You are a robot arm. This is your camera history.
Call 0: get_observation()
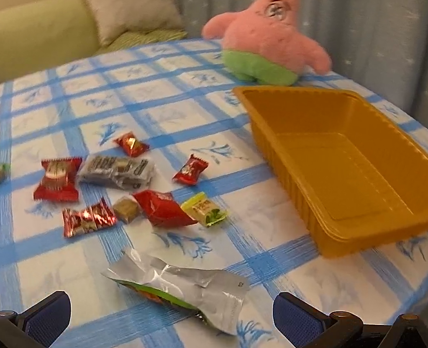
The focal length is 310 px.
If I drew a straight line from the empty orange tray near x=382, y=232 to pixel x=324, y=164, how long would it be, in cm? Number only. 18.9
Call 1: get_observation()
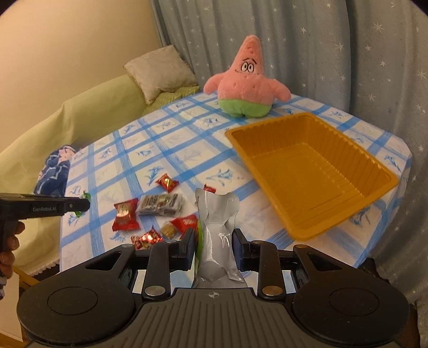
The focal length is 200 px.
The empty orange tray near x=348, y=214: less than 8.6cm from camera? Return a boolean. False
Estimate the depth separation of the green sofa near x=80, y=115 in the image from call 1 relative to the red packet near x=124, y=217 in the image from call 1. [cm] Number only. 84.4
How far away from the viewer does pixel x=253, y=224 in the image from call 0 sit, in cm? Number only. 31.6
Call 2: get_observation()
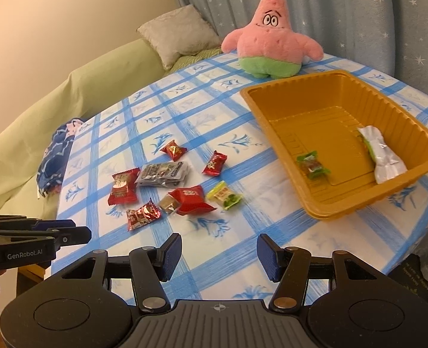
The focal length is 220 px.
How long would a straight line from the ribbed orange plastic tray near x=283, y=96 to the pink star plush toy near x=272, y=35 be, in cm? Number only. 19.1
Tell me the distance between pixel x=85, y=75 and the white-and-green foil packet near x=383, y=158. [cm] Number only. 161.3
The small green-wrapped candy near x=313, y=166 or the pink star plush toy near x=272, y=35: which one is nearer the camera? small green-wrapped candy
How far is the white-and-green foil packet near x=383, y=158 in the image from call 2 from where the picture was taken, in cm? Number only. 23.0
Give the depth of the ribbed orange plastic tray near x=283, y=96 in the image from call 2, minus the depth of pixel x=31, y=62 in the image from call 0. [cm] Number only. -88.1
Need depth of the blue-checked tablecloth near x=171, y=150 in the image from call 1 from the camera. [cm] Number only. 51.9
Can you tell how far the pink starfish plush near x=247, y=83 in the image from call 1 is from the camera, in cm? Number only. 48.1
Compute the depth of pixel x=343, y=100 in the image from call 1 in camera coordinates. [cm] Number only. 52.6
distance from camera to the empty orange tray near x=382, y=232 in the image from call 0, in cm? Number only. 22.5
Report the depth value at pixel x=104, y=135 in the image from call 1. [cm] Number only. 133.3
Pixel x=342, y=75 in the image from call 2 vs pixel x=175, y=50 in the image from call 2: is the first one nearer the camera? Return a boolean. True
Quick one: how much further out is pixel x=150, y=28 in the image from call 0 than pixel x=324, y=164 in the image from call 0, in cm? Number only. 94.7
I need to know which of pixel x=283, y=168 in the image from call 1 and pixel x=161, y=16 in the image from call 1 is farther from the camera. pixel x=161, y=16 in the image from call 1
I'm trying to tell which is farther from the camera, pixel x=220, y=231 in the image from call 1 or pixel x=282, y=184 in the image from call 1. pixel x=282, y=184 in the image from call 1
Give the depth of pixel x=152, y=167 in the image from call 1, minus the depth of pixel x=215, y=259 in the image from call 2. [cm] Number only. 23.8
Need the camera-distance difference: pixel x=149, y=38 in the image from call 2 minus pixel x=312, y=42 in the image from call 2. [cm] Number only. 83.6
